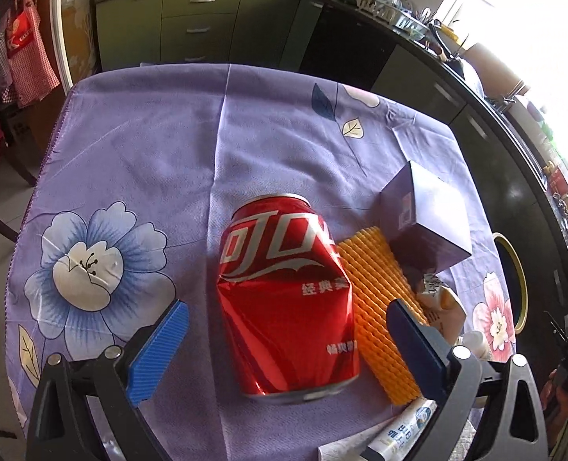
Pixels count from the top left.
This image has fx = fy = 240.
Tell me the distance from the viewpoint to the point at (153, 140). 19.7 cm.
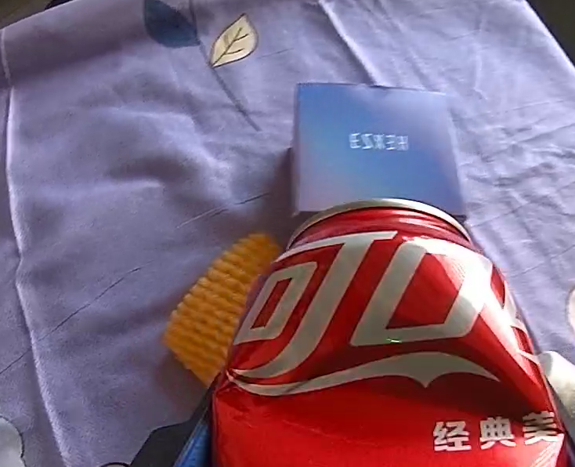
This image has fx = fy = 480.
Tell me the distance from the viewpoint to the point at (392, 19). 33.3 cm.
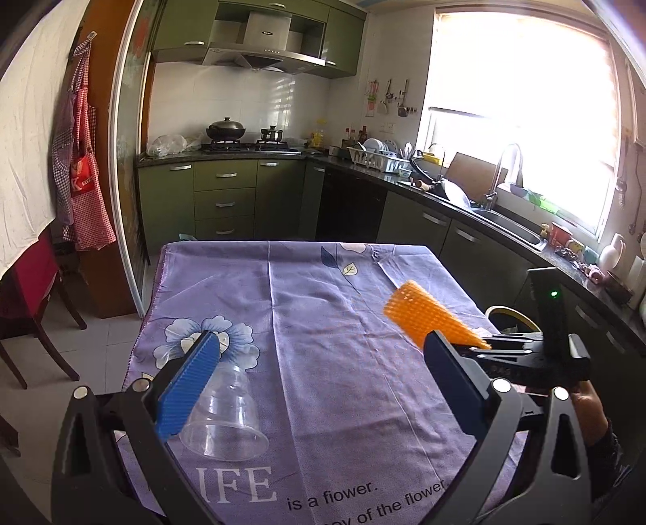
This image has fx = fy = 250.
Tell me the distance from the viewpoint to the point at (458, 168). 132.1 cm.
